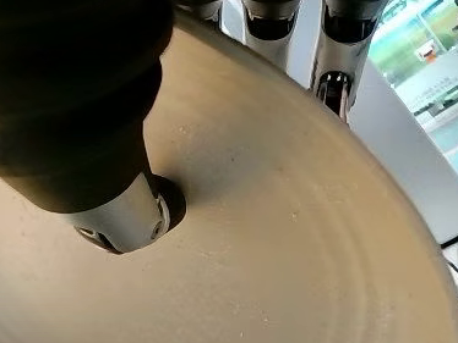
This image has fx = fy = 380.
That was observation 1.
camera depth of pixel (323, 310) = 4.8 inches
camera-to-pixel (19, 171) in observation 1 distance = 2.4 inches
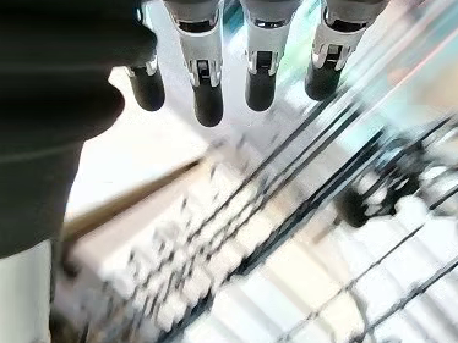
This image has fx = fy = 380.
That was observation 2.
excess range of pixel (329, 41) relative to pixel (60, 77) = 2.7 inches
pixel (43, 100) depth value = 2.6 inches
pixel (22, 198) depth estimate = 3.3 inches
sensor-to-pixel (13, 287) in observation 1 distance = 6.2 inches
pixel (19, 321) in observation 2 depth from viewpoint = 5.1 inches
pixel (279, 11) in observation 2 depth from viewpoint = 4.9 inches
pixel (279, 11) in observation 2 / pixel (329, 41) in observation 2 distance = 0.8 inches
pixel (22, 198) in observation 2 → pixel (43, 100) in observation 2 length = 1.2 inches
